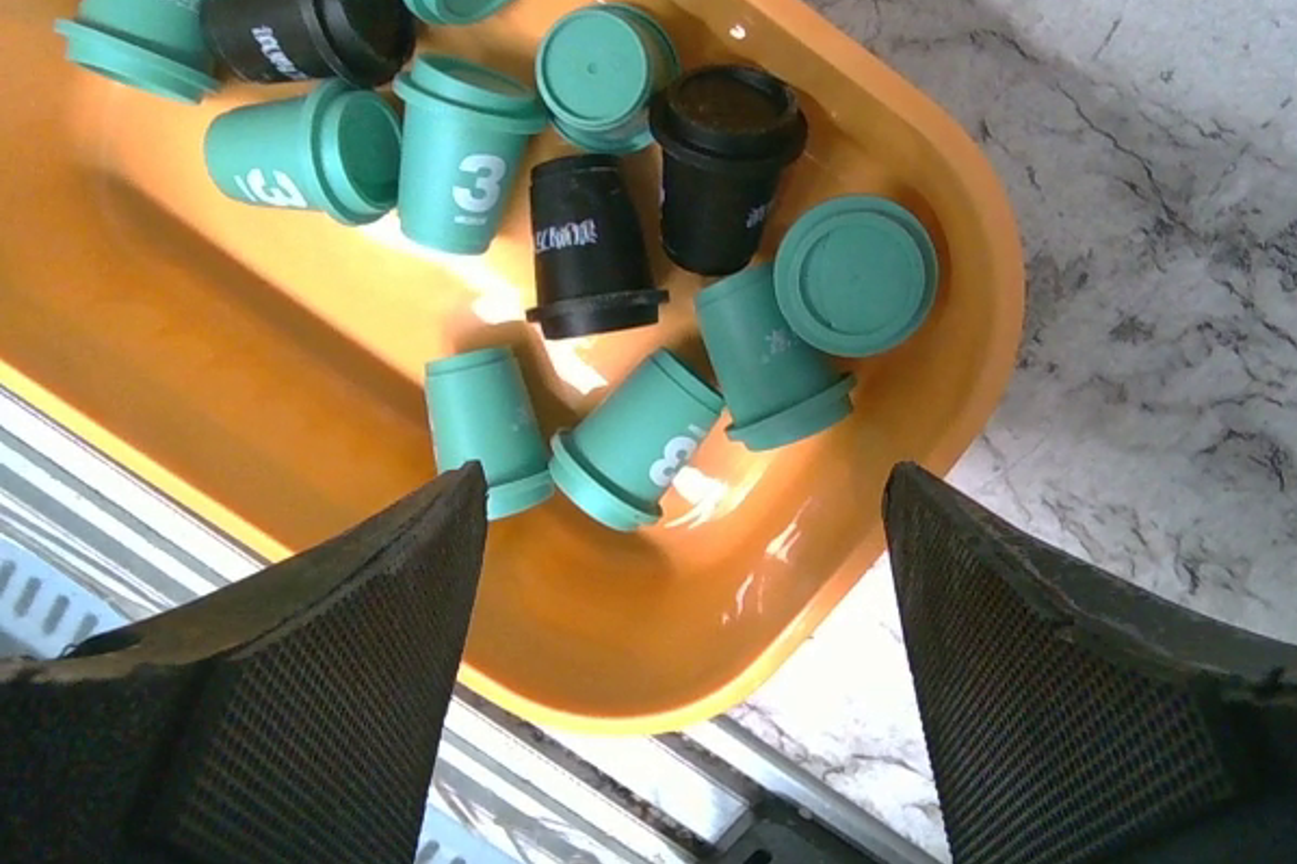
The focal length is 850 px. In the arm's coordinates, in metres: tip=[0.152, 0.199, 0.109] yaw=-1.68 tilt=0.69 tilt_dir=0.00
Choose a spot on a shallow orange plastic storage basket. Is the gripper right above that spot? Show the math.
Shallow orange plastic storage basket: pixel (239, 349)
Spot straight below the gripper: (701, 404)
Error right in the picture ≈ -0.132 m
Error up in the picture ≈ 0.011 m
Picture right, in the arm's axes = (cos(yaw), sin(yaw)) = (cos(-1.68), sin(-1.68)) = (-0.109, -0.994)
Picture up, in the arm's axes = (-sin(yaw), cos(yaw)) = (0.994, -0.109)
Move = error right * picture right + error up * picture up = -0.132 * (-0.109, -0.994) + 0.011 * (0.994, -0.109) = (0.025, 0.130) m
New position = tip + move = (0.152, 0.199) + (0.025, 0.130) = (0.177, 0.329) m
Distance to move = sqrt(0.025^2 + 0.130^2) = 0.132 m
Lined up (within 0.02 m)? 0.132 >= 0.02, so no
